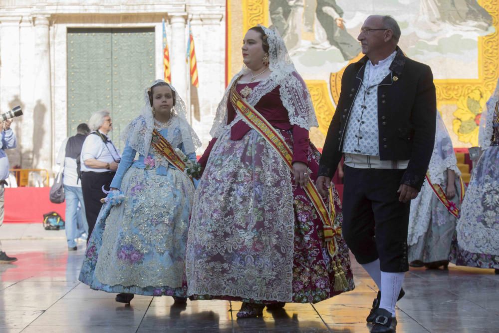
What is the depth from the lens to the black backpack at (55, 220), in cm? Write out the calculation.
Edges: (42, 221), (64, 221)
True size parallel to the image plane ≈ 32.4 cm
Apparent size = 64 − 42 = 22 px
Focal length ≈ 740 px
Distance = focal length × true size / apparent size = 740 × 32.4 / 22 = 1089.8 cm
